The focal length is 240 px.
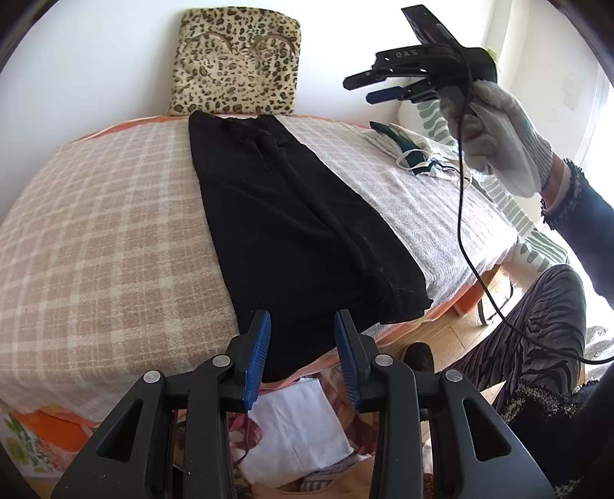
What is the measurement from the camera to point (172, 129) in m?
0.400

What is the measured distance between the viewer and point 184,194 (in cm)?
25.7

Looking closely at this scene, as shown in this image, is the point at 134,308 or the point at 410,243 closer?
the point at 134,308

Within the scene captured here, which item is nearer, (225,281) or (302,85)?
(225,281)

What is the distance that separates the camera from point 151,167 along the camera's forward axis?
286 mm

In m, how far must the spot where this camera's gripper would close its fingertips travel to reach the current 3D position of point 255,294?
0.065

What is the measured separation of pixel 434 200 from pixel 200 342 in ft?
1.652

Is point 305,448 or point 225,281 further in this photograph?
point 305,448

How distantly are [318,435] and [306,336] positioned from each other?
0.325m

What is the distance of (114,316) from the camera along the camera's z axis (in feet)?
0.452

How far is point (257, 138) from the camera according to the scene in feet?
1.250

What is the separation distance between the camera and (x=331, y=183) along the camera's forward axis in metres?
0.330

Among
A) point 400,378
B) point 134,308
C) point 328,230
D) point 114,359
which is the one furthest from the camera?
point 328,230

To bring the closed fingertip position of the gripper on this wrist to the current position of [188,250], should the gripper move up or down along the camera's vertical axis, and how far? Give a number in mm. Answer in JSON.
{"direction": "up", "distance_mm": 38}

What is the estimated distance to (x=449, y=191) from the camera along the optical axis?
541 mm

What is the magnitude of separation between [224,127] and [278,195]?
255mm

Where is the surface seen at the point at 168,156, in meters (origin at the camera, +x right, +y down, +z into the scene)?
(-0.216, -0.155, 0.316)

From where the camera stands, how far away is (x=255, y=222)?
239 mm

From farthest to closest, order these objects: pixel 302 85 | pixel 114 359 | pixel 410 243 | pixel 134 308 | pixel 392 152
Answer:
pixel 302 85 → pixel 392 152 → pixel 410 243 → pixel 134 308 → pixel 114 359

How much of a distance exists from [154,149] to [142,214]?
19.3cm

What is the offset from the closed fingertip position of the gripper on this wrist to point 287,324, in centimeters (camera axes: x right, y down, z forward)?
(-1.1, 1.9, 4.3)

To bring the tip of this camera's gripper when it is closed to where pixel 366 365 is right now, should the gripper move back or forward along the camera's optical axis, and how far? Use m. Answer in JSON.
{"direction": "back", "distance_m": 0.060}

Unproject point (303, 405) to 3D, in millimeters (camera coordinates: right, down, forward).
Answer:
(1, 286, 382)

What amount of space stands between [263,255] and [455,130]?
0.790 feet

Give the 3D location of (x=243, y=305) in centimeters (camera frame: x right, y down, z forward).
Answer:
(-4.5, 4.0, 17.5)

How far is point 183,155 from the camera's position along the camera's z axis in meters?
0.326

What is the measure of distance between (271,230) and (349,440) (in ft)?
1.425
